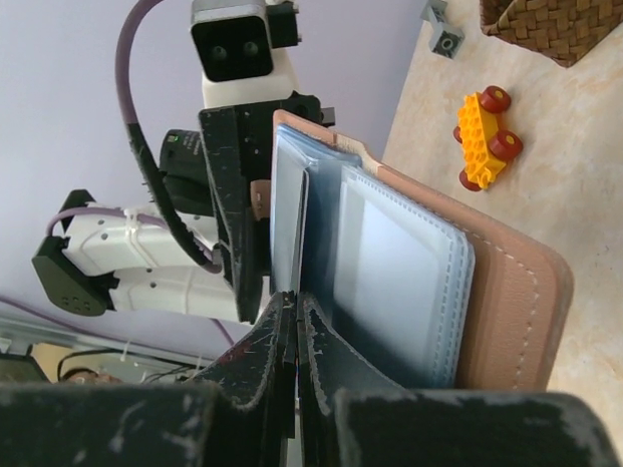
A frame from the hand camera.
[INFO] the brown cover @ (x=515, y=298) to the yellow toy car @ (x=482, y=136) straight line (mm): 366
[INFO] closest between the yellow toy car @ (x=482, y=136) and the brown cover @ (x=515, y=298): brown cover
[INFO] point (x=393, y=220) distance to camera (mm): 103
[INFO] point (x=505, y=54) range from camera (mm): 460
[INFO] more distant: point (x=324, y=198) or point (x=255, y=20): point (x=255, y=20)
